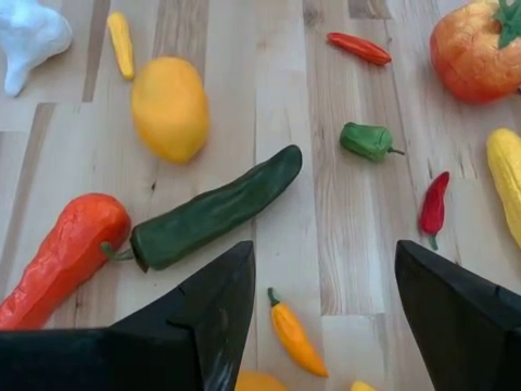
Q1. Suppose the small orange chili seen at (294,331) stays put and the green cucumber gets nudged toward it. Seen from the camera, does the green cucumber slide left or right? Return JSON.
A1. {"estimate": "right"}

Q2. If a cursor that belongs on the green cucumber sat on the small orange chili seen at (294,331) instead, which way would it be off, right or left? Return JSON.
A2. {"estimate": "right"}

